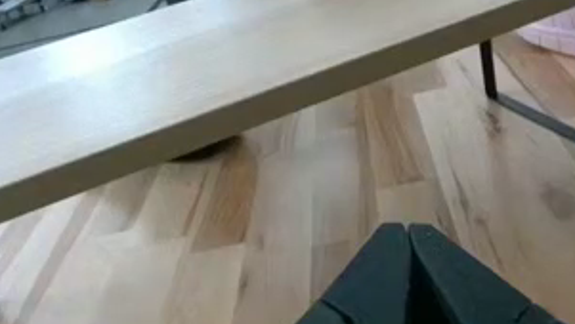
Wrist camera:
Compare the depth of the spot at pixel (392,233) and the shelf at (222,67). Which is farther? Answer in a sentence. The shelf at (222,67) is deeper.
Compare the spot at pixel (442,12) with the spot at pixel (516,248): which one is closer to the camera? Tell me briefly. Should be the spot at pixel (442,12).
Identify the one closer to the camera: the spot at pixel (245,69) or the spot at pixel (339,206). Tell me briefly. Should be the spot at pixel (245,69).
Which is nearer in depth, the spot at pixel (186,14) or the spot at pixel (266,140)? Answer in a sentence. The closer one is the spot at pixel (186,14).
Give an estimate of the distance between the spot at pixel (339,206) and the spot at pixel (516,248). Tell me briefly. Roughly 0.128 m.
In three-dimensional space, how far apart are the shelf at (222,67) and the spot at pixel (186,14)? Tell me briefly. Close to 0.119 m.
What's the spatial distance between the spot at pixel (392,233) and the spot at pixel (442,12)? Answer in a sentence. The distance is about 0.179 m.
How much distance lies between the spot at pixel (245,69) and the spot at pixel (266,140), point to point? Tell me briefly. roughly 0.294 m
